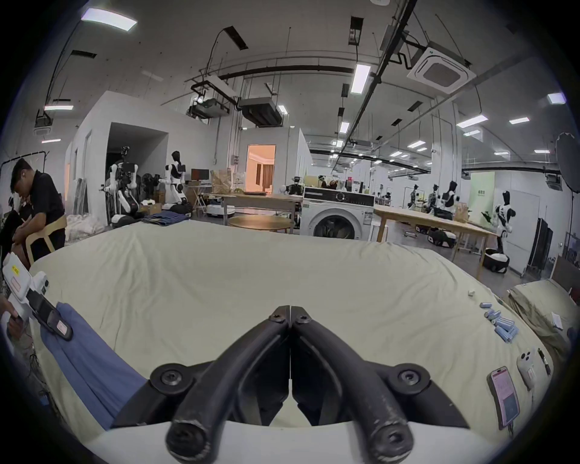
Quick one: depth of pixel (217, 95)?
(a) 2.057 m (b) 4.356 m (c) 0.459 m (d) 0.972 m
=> b
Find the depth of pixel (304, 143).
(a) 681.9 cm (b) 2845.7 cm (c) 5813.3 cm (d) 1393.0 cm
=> a
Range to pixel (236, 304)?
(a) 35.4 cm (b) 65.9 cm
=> a
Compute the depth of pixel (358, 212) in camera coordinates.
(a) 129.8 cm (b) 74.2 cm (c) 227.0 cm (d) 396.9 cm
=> a
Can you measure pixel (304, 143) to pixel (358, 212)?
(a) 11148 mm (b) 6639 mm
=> b
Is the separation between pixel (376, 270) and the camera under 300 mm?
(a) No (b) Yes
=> a
